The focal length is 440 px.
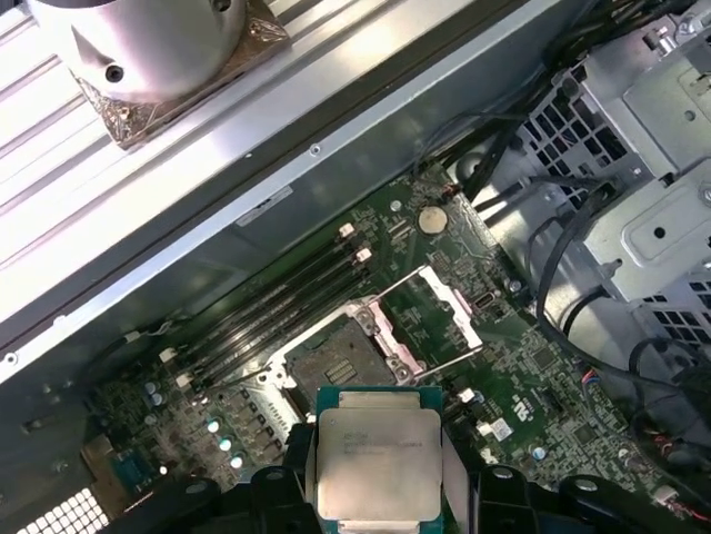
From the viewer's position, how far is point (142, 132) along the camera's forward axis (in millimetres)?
339

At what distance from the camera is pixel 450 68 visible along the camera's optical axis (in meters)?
0.168

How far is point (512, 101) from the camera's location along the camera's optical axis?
31.1 cm

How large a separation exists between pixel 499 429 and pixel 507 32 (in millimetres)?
245

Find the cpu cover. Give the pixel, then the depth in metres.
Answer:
(458, 309), 0.299 metres

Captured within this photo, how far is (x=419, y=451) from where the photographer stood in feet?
0.501

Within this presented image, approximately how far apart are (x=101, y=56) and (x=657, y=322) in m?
0.431

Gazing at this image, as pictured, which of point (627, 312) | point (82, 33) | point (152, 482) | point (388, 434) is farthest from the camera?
point (627, 312)

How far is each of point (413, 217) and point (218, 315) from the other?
155 mm

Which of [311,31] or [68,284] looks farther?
[311,31]

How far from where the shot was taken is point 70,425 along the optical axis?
0.825 ft

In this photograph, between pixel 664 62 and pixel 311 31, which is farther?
pixel 311 31

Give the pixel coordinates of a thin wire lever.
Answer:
[463, 356]

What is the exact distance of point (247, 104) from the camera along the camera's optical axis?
1.146ft

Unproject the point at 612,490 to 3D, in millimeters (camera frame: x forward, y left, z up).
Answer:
(103, -61, -52)

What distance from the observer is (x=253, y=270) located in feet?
1.014

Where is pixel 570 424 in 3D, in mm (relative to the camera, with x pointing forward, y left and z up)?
(302, -150, -105)

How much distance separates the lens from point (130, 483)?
0.293 meters

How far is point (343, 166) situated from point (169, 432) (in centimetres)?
22.5
